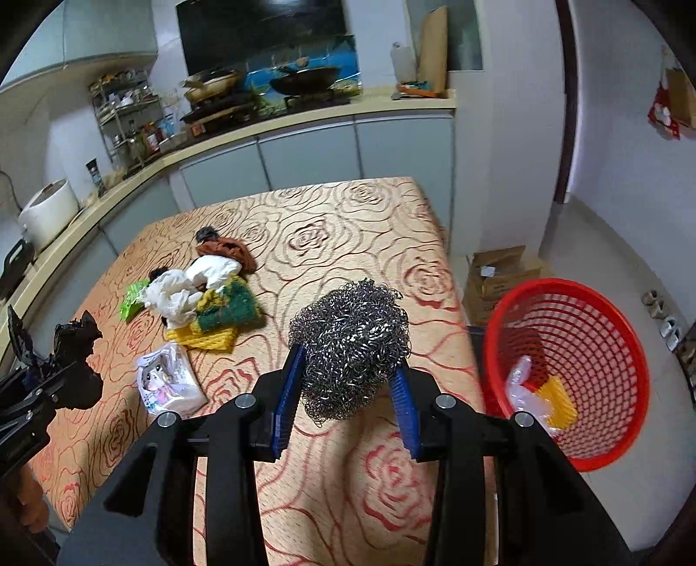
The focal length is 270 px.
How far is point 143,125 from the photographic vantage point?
928mm

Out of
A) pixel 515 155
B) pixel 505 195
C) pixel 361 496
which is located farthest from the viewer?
pixel 505 195

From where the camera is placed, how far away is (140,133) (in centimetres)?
85.6

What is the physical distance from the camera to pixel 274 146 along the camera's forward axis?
87.2 cm

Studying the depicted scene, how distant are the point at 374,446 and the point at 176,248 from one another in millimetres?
438

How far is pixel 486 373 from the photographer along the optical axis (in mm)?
183

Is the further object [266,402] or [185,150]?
[185,150]

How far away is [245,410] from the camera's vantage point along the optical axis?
2.75 inches

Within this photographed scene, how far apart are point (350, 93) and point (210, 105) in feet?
2.355

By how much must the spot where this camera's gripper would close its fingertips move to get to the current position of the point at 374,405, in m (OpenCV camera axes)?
(0.019, 0.047, 0.046)

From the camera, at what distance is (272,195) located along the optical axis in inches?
18.80

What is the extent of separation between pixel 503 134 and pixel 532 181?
0.217 metres

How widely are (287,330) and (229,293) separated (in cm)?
6.6

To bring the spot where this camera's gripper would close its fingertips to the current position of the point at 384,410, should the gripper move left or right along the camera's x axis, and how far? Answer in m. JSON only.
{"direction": "right", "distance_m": 0.026}

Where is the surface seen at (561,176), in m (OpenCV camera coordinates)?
(1.714, -0.866, 1.472)

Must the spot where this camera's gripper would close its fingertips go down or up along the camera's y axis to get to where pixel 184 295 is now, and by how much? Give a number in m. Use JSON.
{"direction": "up", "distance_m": 0.028}

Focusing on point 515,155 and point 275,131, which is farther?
point 275,131

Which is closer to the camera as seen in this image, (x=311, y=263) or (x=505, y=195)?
(x=311, y=263)

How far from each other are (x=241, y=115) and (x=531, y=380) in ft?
4.214

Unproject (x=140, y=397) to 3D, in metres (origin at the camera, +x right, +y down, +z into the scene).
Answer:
(-0.207, 0.112, 0.193)

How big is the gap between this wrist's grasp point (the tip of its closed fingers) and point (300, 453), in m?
0.087

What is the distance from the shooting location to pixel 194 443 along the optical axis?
2.36 inches

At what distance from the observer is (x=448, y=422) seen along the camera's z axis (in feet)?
0.221

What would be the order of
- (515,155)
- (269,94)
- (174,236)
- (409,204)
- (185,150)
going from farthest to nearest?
1. (269,94)
2. (185,150)
3. (515,155)
4. (174,236)
5. (409,204)

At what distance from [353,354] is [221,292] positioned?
179mm

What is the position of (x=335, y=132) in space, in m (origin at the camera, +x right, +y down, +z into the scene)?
(-0.038, -0.553, 0.854)

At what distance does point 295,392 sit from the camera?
0.307 ft
